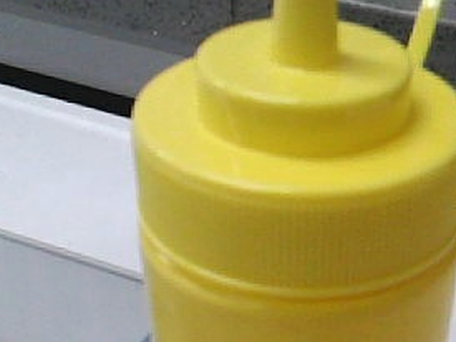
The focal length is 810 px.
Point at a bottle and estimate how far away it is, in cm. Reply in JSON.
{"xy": [302, 156], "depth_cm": 12.9}
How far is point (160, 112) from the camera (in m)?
0.139
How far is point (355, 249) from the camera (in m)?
0.129
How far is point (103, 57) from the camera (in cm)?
46.3
